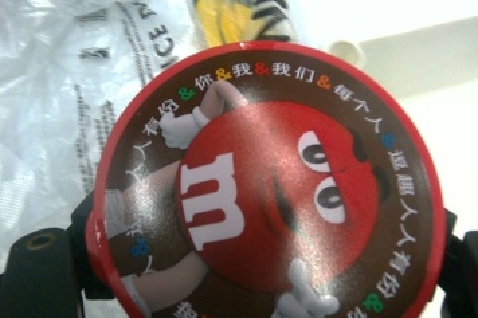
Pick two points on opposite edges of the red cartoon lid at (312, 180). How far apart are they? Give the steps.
Real size ≈ 5.8 cm
Endpoints: (97, 182), (436, 180)
Size in the image = √((436 − 97)² + (182 − 180)²) = 339 px
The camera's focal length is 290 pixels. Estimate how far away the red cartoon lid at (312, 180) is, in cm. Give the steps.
Depth = focal length × real size ÷ size in the image = 290 × 5.8 ÷ 339 = 5.0 cm
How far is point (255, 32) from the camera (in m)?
0.187
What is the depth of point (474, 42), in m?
0.161
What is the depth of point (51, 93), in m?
0.202
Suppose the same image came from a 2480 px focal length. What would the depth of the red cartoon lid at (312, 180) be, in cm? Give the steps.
Depth = focal length × real size ÷ size in the image = 2480 × 5.8 ÷ 339 = 42.4 cm
